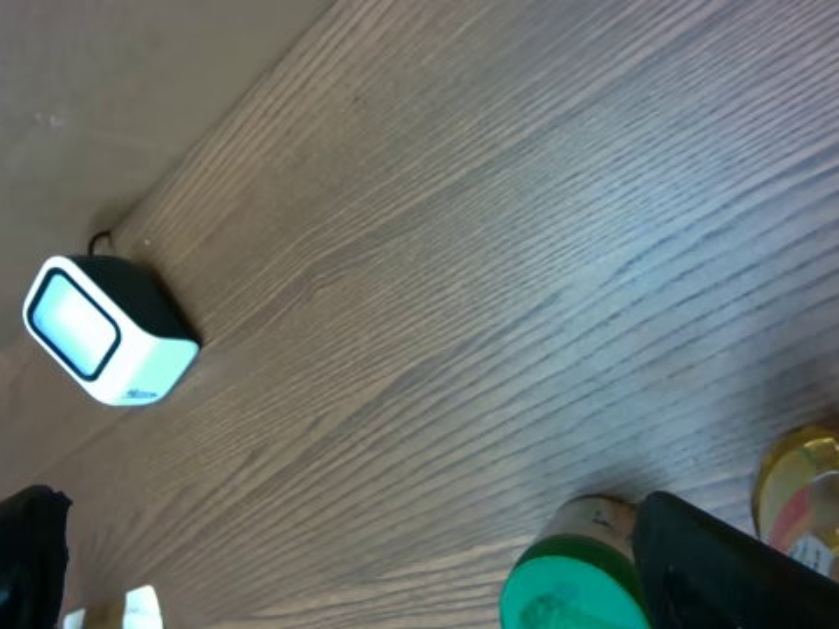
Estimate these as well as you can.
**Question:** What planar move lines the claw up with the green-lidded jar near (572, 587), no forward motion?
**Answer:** right 9.0 cm, then down 13.8 cm

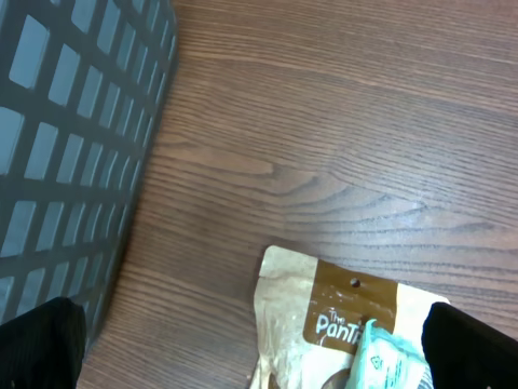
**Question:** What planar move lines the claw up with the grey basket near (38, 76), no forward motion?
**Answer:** left 8.6 cm, then up 5.3 cm

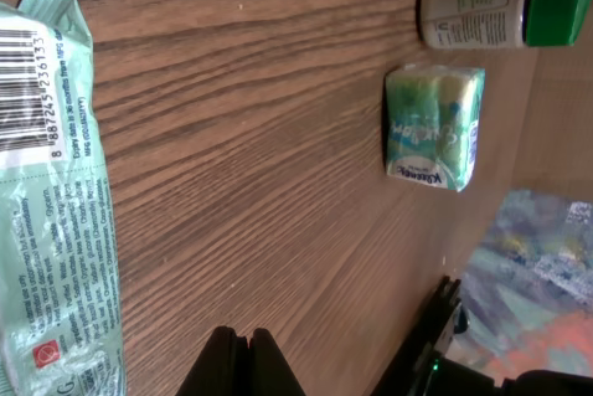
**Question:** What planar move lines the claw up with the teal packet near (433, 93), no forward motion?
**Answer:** right 11.5 cm, then up 2.8 cm

